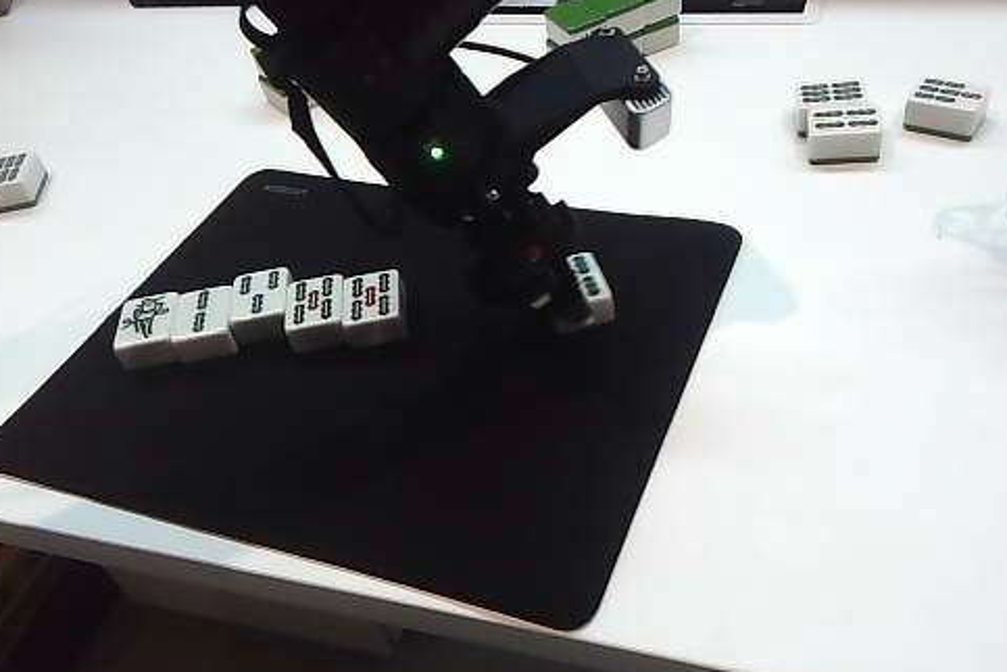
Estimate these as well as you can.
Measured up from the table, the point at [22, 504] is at 0.000 m.
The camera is 0.360 m above the table.
